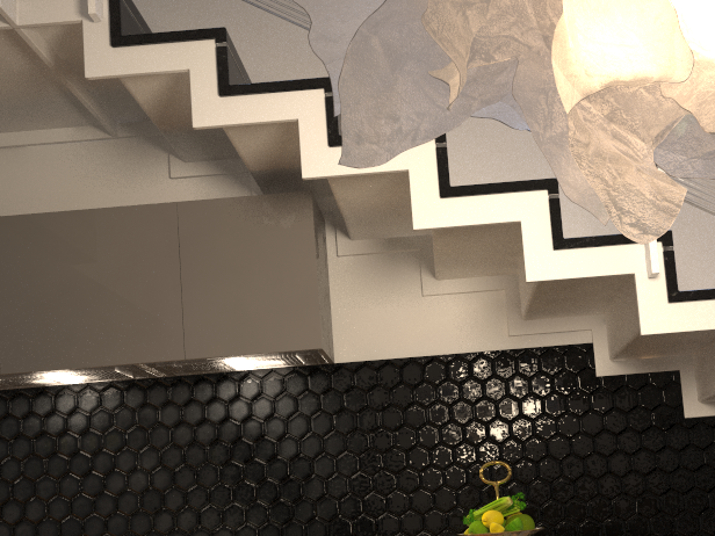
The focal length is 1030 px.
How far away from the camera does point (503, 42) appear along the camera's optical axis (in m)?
1.29

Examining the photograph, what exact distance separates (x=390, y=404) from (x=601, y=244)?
1.14m

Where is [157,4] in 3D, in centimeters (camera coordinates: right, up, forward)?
(-74, 97, 405)

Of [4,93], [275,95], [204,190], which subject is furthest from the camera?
[204,190]

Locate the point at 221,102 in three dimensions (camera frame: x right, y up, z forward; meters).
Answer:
(-0.37, 0.45, 2.97)

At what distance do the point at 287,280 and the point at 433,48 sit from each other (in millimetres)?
2097

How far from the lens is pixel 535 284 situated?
121 inches

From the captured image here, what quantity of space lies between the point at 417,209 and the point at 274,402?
1.12 metres

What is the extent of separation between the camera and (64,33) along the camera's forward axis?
10.6 feet

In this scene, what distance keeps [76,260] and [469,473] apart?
1.50 meters

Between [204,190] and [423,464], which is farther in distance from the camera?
[204,190]

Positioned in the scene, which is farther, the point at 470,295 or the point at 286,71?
the point at 286,71

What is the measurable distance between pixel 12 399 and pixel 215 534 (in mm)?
878

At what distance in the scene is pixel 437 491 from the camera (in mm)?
3516

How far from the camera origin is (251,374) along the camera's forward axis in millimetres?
3672

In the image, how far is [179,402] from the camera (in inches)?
145

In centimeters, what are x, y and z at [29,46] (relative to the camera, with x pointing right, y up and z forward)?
(-99, 66, 332)

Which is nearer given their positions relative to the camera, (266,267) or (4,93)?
(266,267)

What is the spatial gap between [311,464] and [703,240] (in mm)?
1614

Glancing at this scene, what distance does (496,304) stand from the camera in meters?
3.67

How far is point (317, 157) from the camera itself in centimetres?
290

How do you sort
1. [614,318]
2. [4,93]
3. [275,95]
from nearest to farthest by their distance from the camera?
[275,95]
[614,318]
[4,93]

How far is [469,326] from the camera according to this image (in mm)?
3658
